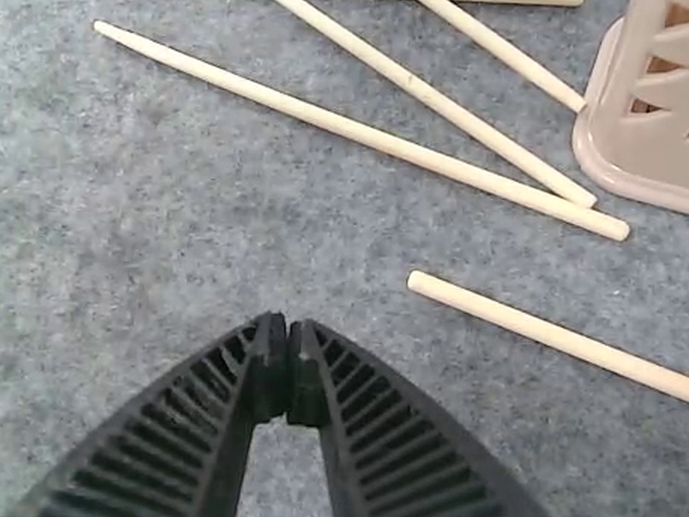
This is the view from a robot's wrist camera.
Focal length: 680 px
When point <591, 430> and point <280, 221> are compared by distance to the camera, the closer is point <591, 430>.
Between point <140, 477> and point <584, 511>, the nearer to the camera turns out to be point <140, 477>.
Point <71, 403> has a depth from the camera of 187 mm.
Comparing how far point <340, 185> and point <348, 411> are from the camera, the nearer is point <348, 411>.
